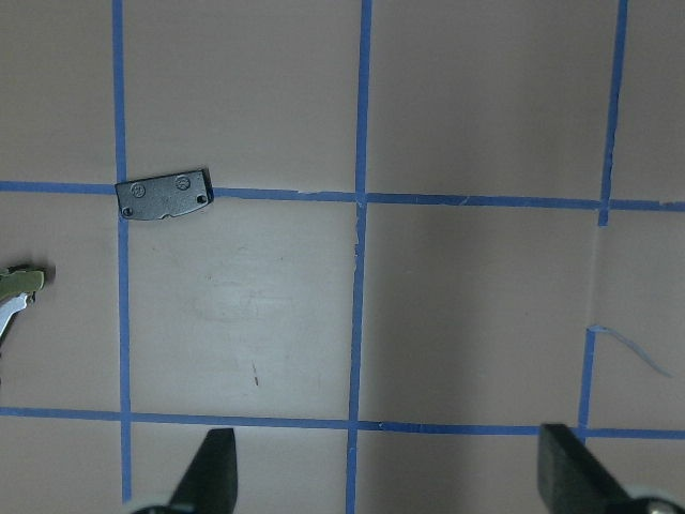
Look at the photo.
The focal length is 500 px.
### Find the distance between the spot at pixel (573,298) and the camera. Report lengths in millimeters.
506

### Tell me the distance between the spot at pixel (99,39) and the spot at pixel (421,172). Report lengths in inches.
13.4

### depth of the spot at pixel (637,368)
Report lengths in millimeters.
515

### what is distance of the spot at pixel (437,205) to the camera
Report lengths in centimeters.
49.7

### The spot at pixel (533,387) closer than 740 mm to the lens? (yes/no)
yes

